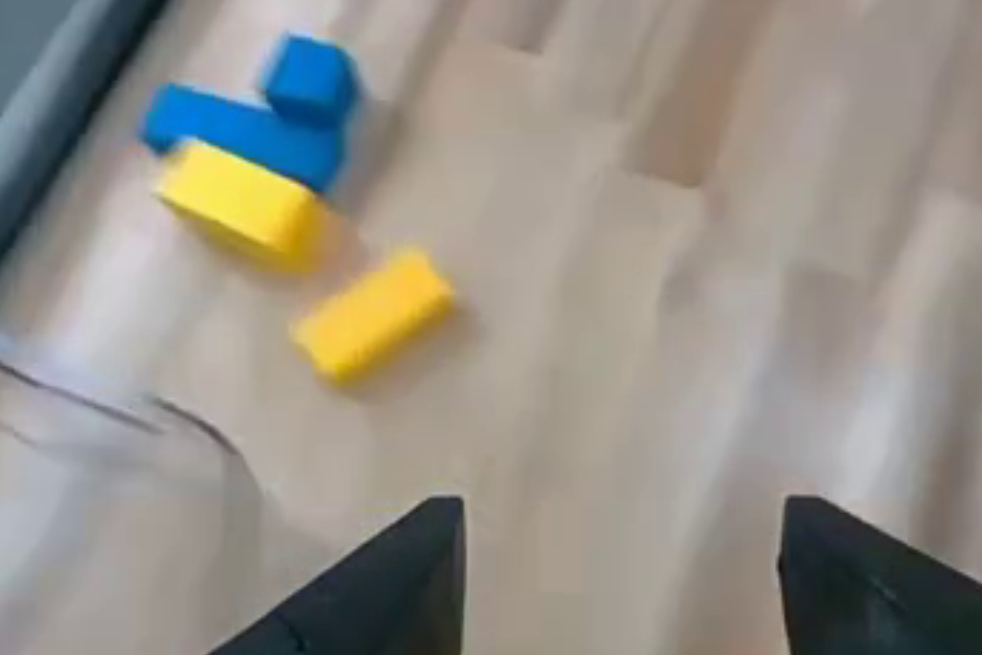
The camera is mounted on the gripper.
Tell me the width of the yellow block seen at x=359, y=327 in the real world. (in metres) Answer: 0.032
Tell me the width of the blue cube seen at x=307, y=90 in the real world. (in metres) Answer: 0.037
What is the length of the yellow block seen at x=359, y=327 at its widest or tallest, whichever is longer? (in metres) Answer: 0.059
